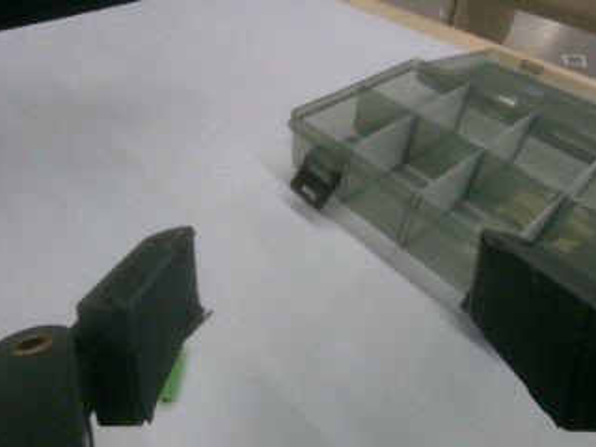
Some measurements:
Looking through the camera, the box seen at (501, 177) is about 23 cm away.
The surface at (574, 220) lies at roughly 21 cm from the camera.
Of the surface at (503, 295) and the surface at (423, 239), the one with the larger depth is the surface at (423, 239).
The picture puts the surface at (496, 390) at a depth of 18 cm.
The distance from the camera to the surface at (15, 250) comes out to 22 cm.
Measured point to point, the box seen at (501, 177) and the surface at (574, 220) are 4 cm apart.
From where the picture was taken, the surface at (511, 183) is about 23 cm away.
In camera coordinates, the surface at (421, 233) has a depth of 21 cm.
